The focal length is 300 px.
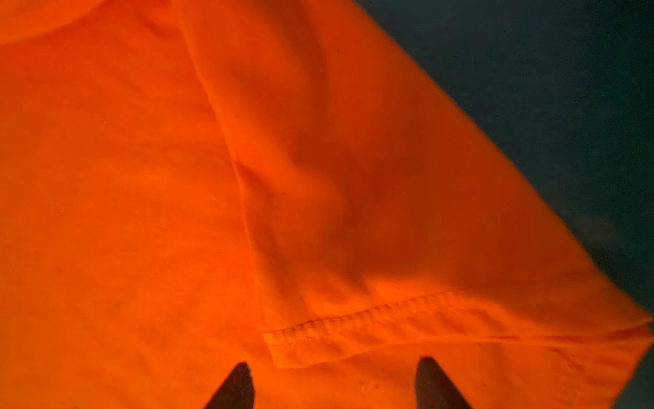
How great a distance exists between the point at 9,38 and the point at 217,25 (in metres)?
0.09

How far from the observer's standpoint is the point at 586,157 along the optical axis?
0.356 ft

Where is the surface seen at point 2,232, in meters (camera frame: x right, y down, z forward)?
(-0.150, 0.013, 0.140)

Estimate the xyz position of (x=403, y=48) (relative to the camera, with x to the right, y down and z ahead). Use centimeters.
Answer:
(2.7, -5.2, 10.9)

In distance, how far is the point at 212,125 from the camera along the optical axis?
0.395ft

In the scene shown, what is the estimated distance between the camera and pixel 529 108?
0.11 metres

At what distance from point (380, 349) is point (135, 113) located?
0.445ft

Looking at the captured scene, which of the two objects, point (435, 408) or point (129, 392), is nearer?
point (435, 408)

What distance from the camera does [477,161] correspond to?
0.359 feet

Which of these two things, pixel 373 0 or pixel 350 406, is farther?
pixel 350 406

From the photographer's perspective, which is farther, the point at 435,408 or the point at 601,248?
the point at 601,248

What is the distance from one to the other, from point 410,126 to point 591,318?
85 millimetres

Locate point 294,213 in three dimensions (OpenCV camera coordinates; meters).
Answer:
(-0.012, 0.003, 0.113)

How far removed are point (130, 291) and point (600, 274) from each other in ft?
0.61

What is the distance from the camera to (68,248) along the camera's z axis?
0.14 m

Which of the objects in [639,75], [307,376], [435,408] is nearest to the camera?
[435,408]

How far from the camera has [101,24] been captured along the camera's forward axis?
119mm

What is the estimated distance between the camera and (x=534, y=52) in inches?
4.13

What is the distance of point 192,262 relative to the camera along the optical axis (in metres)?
0.13

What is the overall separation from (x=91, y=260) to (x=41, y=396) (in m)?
0.08

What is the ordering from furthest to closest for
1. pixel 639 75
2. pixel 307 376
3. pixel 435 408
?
pixel 307 376, pixel 639 75, pixel 435 408

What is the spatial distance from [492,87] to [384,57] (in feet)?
0.13

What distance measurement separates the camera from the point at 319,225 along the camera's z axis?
113mm
